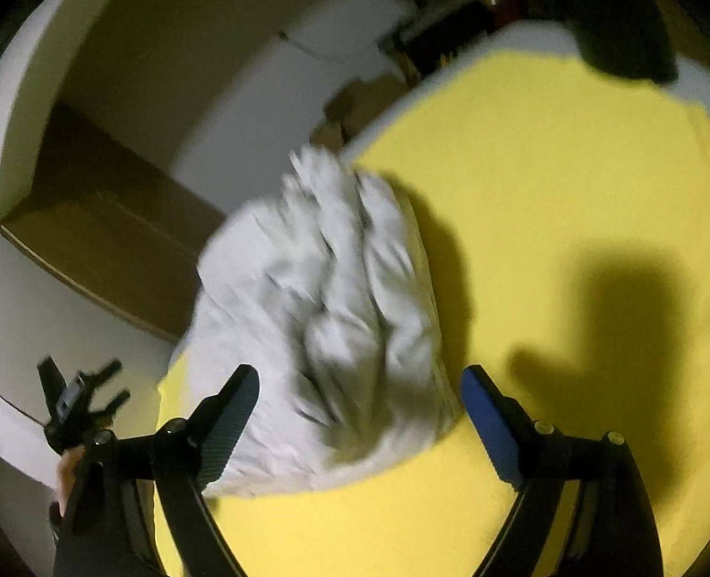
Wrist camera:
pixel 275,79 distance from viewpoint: 151.9 cm
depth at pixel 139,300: 102.4 cm
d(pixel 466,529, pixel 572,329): 16.7 cm
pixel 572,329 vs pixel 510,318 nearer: pixel 572,329
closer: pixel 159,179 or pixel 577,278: pixel 577,278
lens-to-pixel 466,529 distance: 14.1 cm
